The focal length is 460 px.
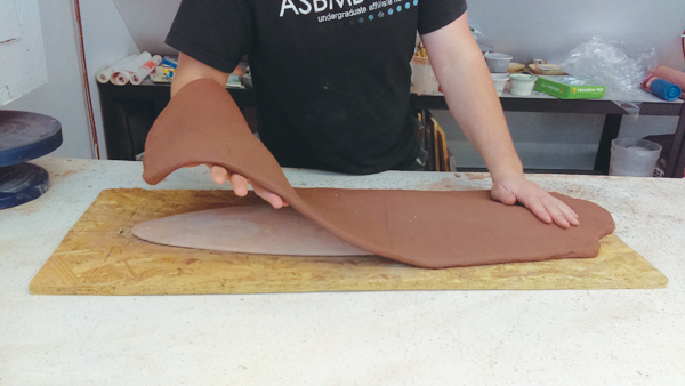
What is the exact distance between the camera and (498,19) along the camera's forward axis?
2488mm

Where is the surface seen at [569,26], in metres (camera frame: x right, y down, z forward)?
(1.24, -0.91, 2.53)

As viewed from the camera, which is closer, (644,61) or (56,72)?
(56,72)

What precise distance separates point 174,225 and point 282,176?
0.28m

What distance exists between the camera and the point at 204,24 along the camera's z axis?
3.44 feet

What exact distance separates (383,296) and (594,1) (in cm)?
232

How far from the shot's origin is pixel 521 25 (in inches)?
99.0

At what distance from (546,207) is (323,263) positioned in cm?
53

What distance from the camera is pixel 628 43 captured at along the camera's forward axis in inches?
104

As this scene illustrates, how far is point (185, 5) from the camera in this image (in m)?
1.05

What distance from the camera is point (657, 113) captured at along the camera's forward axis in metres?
2.43

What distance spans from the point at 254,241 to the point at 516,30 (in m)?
2.22

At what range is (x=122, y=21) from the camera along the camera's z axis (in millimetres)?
2461

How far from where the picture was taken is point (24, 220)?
3.43ft

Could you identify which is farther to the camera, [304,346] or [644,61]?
[644,61]

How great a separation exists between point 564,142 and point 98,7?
2.96m

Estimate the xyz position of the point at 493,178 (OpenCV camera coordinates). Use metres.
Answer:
(0.38, -0.04, 1.17)

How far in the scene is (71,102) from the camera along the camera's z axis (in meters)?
2.00

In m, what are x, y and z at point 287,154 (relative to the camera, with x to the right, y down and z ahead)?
(-0.17, -0.12, 1.45)

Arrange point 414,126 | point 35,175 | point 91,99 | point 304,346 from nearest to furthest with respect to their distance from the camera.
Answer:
point 304,346 < point 35,175 < point 414,126 < point 91,99

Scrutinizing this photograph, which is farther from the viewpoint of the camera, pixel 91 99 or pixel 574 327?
pixel 91 99

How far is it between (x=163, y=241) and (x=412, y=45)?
86 cm

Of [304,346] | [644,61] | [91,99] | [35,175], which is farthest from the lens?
[644,61]
